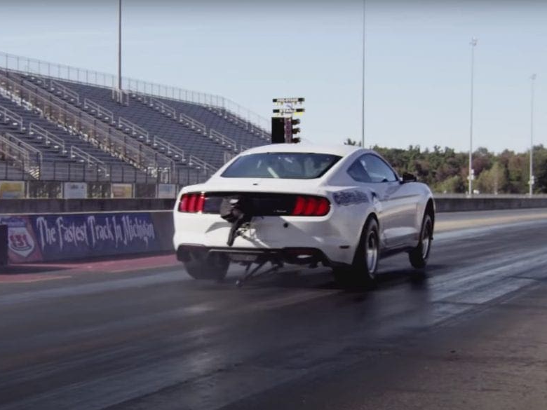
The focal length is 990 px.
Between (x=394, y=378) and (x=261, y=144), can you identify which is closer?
(x=394, y=378)

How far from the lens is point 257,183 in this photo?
454 inches

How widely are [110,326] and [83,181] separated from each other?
27641 millimetres

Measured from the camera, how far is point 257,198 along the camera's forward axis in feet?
37.4

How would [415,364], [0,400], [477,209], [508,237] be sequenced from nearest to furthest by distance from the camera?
1. [0,400]
2. [415,364]
3. [508,237]
4. [477,209]

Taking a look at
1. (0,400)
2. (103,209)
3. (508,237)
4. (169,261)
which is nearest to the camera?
(0,400)

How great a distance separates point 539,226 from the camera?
3119 centimetres

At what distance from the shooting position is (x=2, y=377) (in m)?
6.82

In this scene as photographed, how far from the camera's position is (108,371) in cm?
703

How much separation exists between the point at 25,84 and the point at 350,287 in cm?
4114

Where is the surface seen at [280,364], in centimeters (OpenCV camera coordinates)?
(5, 118, 734)

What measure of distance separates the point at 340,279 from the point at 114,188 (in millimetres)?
24426

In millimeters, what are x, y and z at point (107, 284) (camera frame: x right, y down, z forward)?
(-2161, 1042, 12853)

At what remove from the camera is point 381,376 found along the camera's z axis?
23.0 ft

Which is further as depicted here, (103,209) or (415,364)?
(103,209)

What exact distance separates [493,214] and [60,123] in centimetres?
2110

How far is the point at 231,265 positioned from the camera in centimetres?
1489

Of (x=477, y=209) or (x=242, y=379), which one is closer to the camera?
(x=242, y=379)

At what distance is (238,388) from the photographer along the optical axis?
656 cm

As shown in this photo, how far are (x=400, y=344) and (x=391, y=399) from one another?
199 centimetres

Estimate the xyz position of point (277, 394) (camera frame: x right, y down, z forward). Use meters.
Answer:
(0.02, 1.22, 6.38)

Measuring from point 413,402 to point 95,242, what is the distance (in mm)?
12263

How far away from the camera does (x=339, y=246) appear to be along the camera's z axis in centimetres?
1138
